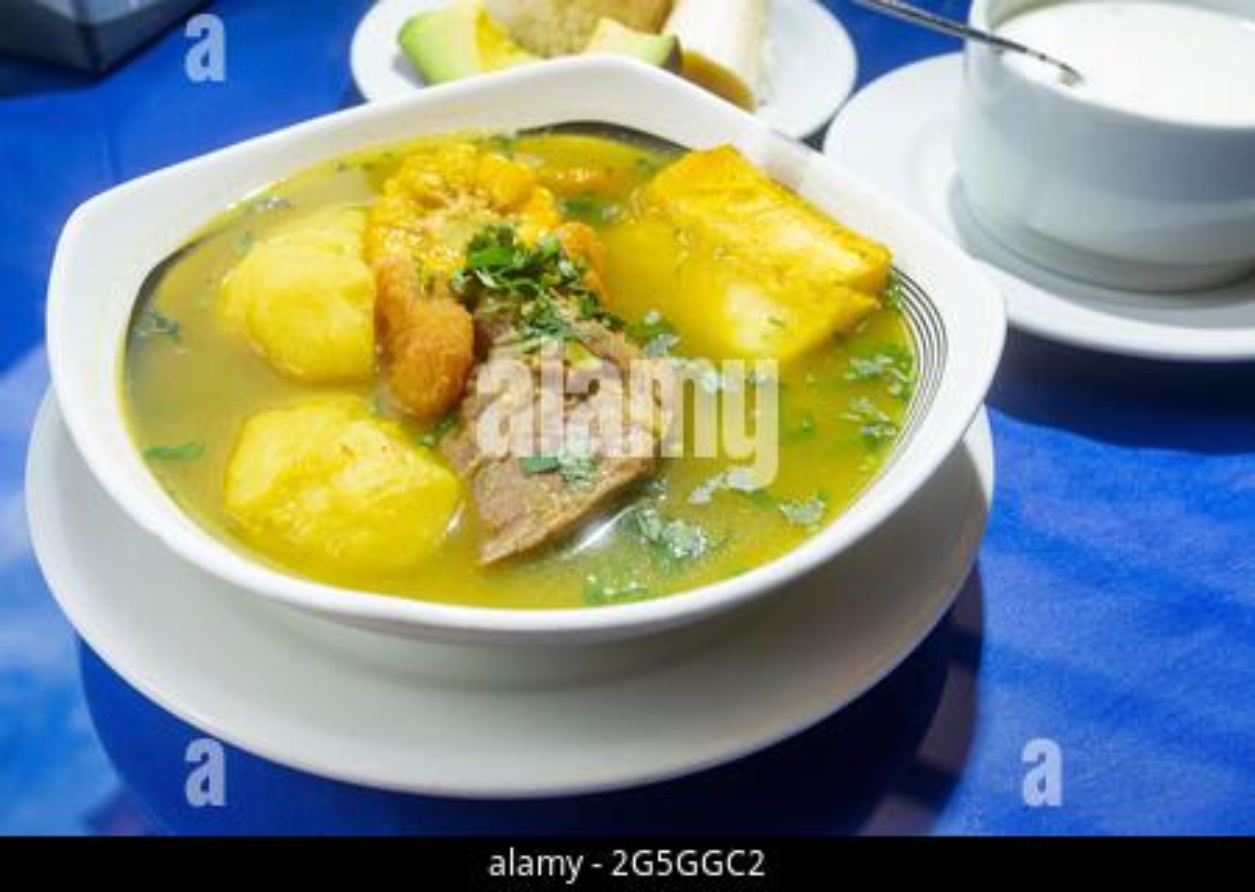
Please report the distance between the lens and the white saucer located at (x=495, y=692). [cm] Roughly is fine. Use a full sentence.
Looking through the camera, the white saucer located at (x=495, y=692) is about 41 centimetres away.
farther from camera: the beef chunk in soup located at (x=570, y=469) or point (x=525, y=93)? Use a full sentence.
Of the pair the beef chunk in soup located at (x=570, y=469) and point (x=525, y=93), the one farther out is point (x=525, y=93).
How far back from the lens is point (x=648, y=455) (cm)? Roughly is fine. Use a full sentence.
The depth of point (x=648, y=455) is 45 centimetres.
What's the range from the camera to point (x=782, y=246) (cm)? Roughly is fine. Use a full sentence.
Seen from the camera, point (x=782, y=246) lies at a depth of 49 centimetres.
